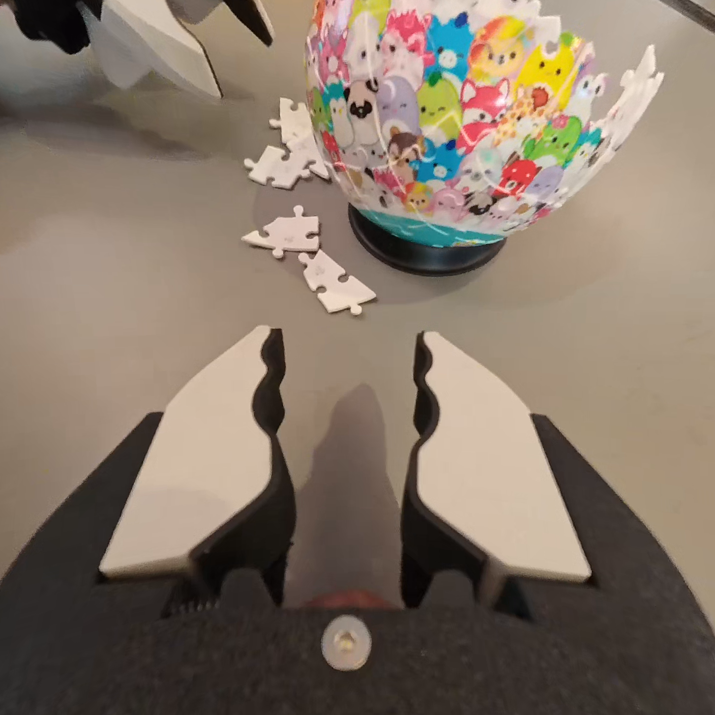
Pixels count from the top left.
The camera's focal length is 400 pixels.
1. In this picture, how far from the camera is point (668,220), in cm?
Estimated at 23.4 cm.
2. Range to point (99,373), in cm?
About 18.1 cm.
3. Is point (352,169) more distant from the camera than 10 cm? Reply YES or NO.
YES
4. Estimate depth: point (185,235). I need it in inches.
The camera is 8.6 in from point (185,235).
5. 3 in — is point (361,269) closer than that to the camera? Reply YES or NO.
NO
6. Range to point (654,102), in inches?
11.1 in.
